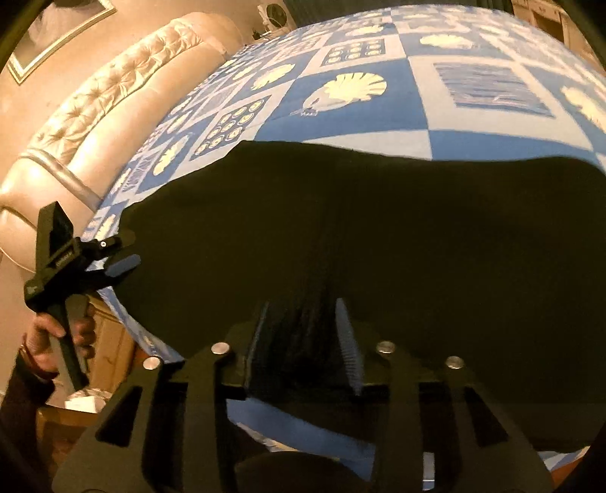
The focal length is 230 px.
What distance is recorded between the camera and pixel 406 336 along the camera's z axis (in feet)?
0.335

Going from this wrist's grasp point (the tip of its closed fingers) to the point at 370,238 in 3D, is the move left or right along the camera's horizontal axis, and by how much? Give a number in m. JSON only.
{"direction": "right", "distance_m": 0.038}

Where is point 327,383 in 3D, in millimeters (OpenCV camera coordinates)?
(13, 71, 105)

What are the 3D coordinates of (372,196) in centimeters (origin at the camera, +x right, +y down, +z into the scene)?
(4.3, -3.1, 14.2)

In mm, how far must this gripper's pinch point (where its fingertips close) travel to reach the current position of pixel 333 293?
19

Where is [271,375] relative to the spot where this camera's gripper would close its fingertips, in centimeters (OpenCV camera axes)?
(-1.9, 3.6, -1.3)

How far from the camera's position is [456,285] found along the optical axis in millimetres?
103

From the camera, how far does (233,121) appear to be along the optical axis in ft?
1.309

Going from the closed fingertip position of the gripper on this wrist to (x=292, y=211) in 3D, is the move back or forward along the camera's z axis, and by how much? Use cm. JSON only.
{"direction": "forward", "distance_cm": 4.2}

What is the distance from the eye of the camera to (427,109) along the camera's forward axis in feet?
0.643

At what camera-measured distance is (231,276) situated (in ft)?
0.552

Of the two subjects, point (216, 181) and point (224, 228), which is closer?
point (224, 228)

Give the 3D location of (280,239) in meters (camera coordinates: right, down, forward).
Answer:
(-0.016, -0.004, 0.164)

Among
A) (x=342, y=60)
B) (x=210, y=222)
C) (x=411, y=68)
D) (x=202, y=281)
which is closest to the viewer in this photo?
(x=202, y=281)

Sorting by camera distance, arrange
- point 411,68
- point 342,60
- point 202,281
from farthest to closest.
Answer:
point 342,60
point 411,68
point 202,281

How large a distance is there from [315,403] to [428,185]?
13.9cm

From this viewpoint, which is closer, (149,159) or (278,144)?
(278,144)

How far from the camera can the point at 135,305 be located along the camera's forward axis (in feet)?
0.696

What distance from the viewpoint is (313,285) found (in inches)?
5.24

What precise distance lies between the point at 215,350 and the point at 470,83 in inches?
14.54

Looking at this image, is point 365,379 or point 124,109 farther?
point 124,109

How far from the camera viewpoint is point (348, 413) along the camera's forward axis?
0.317ft

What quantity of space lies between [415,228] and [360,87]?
26.2 centimetres

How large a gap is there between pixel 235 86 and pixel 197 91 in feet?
1.768

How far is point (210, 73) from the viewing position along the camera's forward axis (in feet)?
3.527

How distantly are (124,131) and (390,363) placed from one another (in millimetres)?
1240

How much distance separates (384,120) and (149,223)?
13.02 inches
